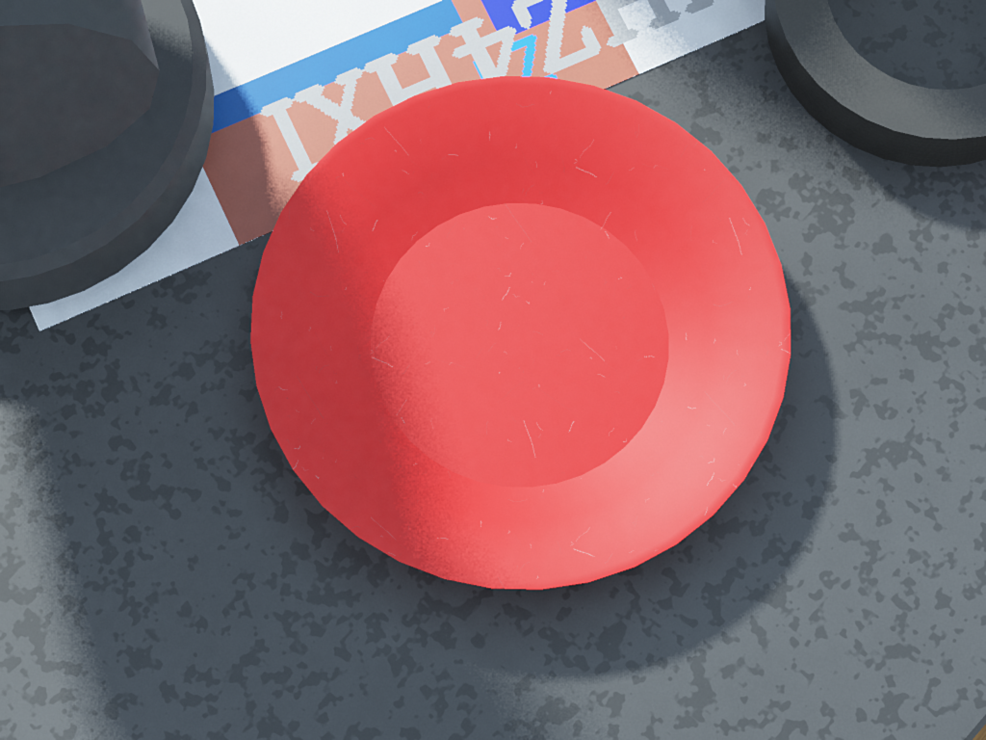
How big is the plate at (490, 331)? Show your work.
Real size ≈ 16.9 cm
Endpoints: (252, 326), (790, 338)
Apparent size = √((790 − 252)² + (338 − 326)²) = 538 px
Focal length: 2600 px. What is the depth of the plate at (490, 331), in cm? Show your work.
Distance from the camera = focal length × real size / apparent size = 2600 × 16.9 / 538 = 81.7 cm
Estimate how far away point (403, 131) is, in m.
0.839
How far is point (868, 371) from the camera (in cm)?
83.7
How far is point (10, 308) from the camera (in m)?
0.834
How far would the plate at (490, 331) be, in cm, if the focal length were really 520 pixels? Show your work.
Distance from the camera = focal length × real size / apparent size = 520 × 16.9 / 538 = 16.3 cm
